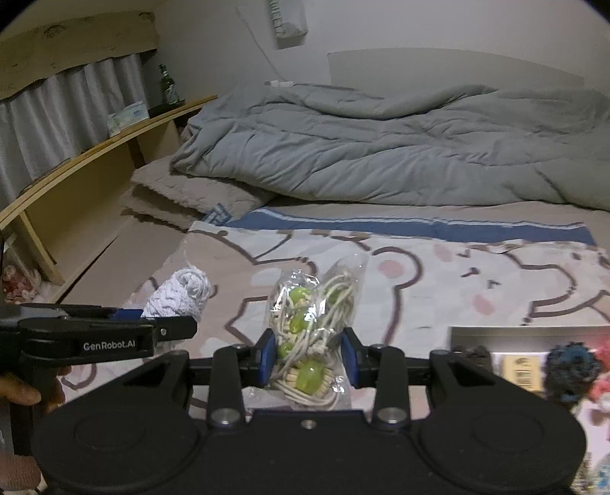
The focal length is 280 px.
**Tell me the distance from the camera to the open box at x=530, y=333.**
Relative to the camera, the open box at x=530, y=333 sits at a depth of 0.277 metres.

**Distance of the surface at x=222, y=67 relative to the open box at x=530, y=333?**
Between the open box at x=530, y=333 and the surface at x=222, y=67, the distance is 1.501 metres.

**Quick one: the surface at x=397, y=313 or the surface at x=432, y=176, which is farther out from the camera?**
Of the surface at x=432, y=176 and the surface at x=397, y=313, the camera is farther from the surface at x=432, y=176.

